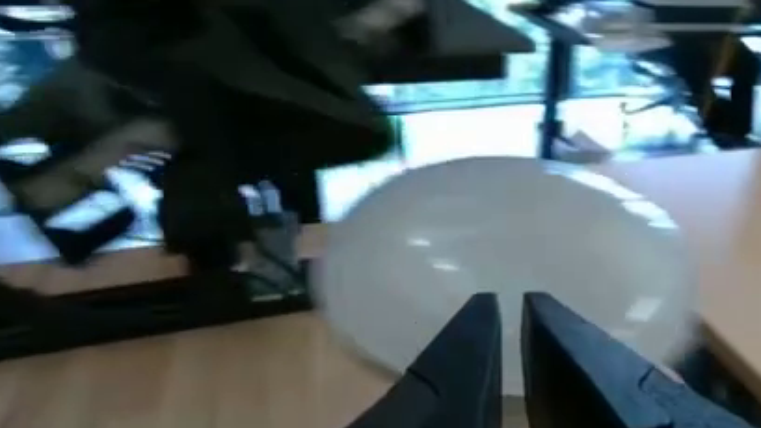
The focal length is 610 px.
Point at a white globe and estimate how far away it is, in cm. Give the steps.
Pixel: (507, 227)
Edge pixels: (315, 277), (693, 277)
Span in the image = 693 - 315 = 378 px
Physical span ≈ 9.2 cm
Distance = focal length × physical span / span in the image = 610 × 9.2 / 378 = 14.8 cm
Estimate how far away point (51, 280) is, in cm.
66.1
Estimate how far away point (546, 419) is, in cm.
8.7
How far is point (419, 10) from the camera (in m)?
0.263
